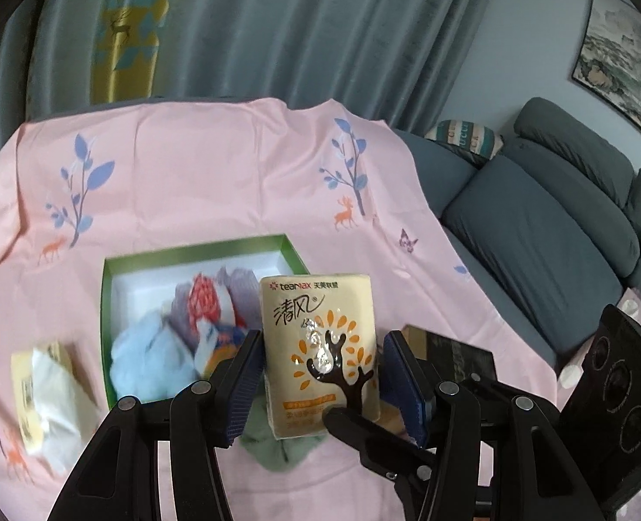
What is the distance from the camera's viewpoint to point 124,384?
0.178 metres

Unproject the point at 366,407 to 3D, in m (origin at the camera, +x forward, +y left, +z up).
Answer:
(0.106, -0.020, -0.065)

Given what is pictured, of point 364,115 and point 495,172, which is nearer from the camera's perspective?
point 495,172

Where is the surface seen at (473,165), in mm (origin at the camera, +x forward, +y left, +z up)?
(925, -627, 395)

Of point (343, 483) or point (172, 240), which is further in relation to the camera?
point (172, 240)

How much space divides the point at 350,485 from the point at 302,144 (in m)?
0.597

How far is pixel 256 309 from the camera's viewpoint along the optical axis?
28.9 cm

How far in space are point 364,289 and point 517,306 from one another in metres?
0.781

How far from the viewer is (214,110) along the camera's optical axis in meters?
0.452

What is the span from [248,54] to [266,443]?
3.231 feet

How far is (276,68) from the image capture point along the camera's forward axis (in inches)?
29.11

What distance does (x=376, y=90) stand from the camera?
3.143 feet

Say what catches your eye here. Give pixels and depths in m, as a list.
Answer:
- green box [106,317]: 0.225 m
- tissue pack [320,352]: 0.106 m

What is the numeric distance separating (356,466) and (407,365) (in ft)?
0.813

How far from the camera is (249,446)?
21.9cm

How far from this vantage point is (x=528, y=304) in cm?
60.0

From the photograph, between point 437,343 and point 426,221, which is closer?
point 437,343

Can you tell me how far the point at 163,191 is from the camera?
1.370ft
